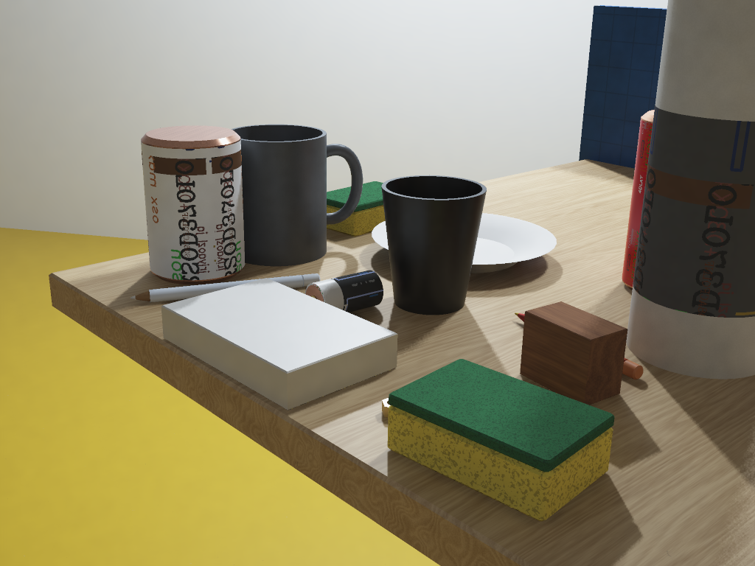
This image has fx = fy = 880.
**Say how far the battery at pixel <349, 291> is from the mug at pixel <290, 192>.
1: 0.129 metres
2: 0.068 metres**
1: 0.129 metres

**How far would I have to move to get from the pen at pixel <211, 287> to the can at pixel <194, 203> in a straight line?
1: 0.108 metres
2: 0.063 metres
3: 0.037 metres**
2: 0.063 metres

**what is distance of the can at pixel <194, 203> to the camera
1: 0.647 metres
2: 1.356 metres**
1: 0.647 metres

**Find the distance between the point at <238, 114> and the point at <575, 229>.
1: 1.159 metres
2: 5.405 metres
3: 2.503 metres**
3: 2.503 metres

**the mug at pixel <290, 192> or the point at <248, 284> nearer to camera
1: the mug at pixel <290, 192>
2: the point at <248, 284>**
2: the point at <248, 284>

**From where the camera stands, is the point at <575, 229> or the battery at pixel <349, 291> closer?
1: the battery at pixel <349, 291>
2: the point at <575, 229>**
1: the battery at pixel <349, 291>

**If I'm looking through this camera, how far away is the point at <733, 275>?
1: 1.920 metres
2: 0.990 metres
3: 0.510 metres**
3: 0.510 metres

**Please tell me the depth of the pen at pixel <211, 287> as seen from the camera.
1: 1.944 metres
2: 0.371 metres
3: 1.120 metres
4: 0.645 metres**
4: 0.645 metres

